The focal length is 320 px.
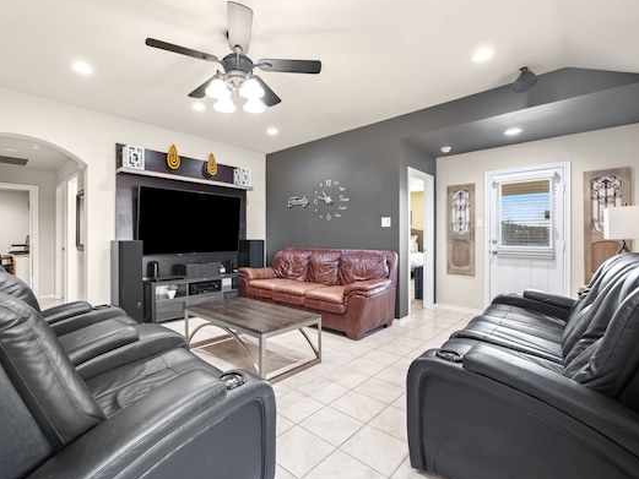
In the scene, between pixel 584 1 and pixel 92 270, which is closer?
pixel 584 1

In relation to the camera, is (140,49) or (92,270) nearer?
(140,49)

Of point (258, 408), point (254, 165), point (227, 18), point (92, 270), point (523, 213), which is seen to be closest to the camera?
point (258, 408)

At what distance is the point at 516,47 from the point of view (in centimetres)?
281

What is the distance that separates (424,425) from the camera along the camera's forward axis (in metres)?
1.58

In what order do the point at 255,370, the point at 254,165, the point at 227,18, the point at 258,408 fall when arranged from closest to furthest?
the point at 258,408 < the point at 227,18 < the point at 255,370 < the point at 254,165

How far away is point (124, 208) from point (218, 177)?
1474mm

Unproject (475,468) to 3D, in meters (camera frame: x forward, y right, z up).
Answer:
(1.47, 0.67, -1.01)

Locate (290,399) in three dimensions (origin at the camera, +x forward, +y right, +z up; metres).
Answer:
(2.30, -0.23, -1.16)

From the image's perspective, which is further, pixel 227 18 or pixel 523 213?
pixel 523 213

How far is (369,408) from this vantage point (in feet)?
7.32

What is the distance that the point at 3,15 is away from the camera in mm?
2090

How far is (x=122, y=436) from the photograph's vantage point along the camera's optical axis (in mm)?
800

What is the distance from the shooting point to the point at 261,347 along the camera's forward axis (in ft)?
7.77

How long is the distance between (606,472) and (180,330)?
3.89 metres

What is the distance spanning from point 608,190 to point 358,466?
428 cm

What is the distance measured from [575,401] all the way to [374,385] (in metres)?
1.55

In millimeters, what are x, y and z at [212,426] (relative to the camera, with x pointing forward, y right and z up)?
(1009, -352, -611)

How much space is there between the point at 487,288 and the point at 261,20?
14.7 ft

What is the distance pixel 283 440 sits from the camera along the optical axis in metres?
1.85

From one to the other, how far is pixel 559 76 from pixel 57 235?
8072mm

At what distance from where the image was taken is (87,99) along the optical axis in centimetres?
346

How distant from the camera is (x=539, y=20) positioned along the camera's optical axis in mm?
2464
